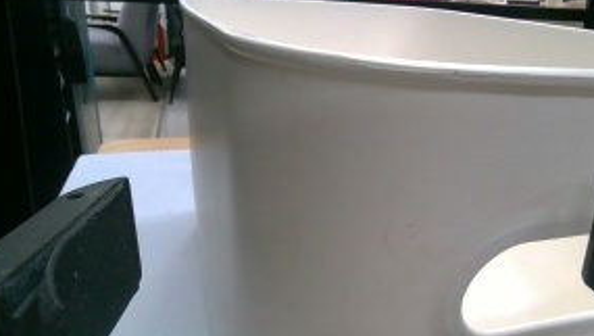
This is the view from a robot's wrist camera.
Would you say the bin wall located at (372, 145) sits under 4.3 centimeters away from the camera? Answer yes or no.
No.
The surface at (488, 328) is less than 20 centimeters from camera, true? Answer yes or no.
Yes.
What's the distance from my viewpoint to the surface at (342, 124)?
8.4 centimeters.
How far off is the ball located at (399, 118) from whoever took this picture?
Not visible.
